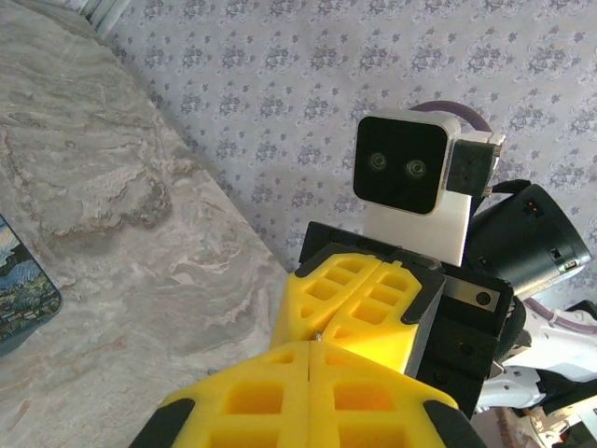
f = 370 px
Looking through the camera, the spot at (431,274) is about 15 centimeters away.
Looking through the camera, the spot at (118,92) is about 63 centimeters away.
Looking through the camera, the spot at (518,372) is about 42 centimeters away.
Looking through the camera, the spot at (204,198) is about 65 centimeters away.
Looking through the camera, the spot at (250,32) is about 67 centimeters away.
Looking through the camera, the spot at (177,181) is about 62 centimeters away.
